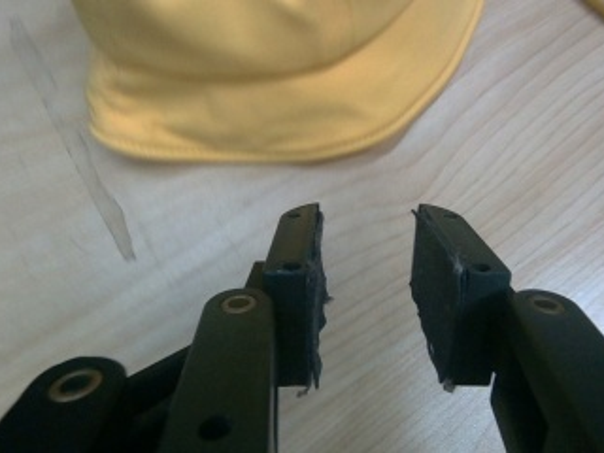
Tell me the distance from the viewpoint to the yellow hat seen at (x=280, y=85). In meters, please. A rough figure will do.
Its depth is about 0.16 m.

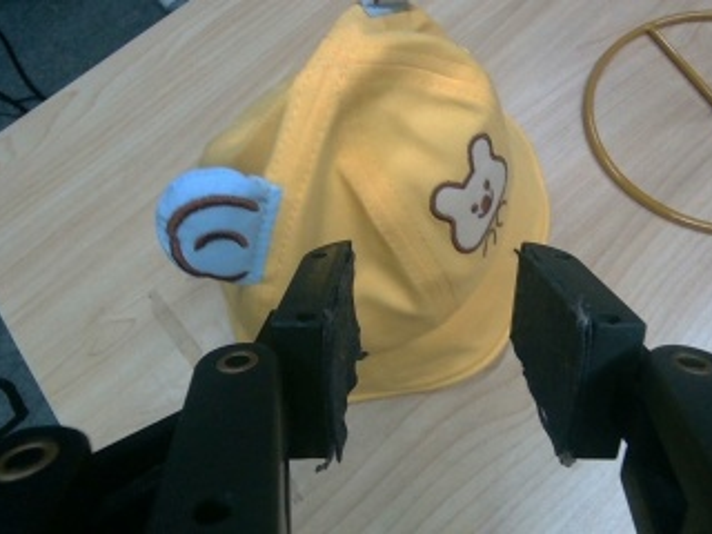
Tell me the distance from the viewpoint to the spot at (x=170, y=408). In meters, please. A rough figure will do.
Its depth is about 0.27 m.

